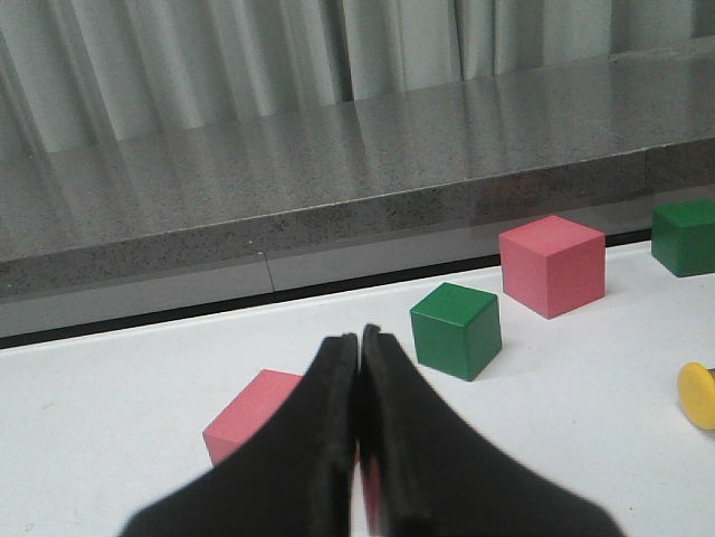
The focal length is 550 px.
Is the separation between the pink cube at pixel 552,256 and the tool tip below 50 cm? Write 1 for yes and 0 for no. 1
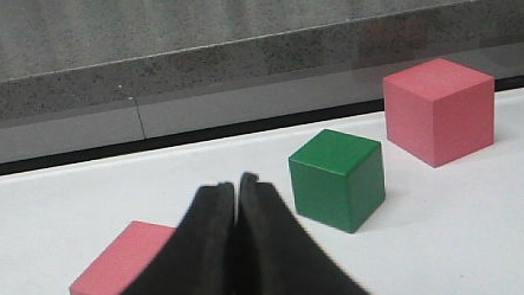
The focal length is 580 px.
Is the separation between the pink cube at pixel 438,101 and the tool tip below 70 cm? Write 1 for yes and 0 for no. 1
